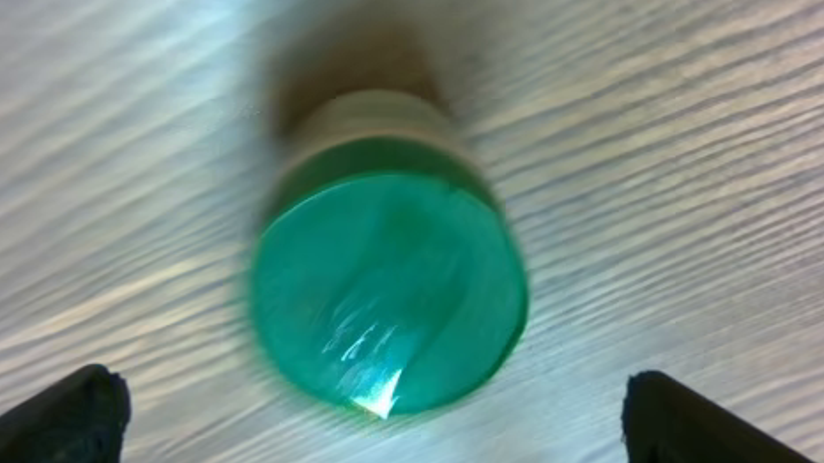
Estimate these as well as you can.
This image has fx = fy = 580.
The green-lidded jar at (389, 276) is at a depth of 127 mm.
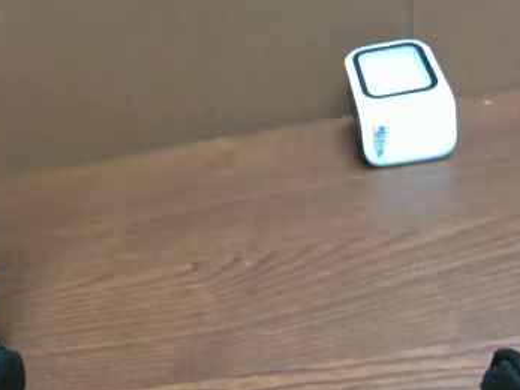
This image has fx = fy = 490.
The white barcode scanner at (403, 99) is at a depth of 460 mm.
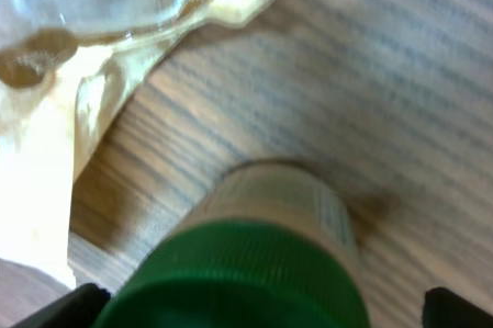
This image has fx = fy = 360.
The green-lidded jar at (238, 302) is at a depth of 68 mm.
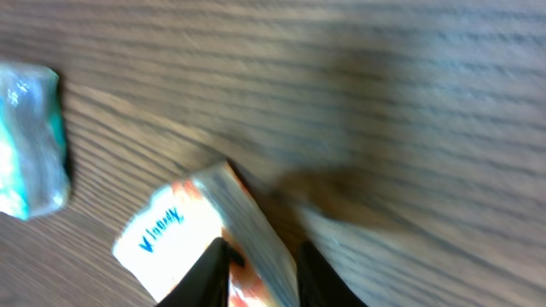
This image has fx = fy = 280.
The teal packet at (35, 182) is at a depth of 134 mm.
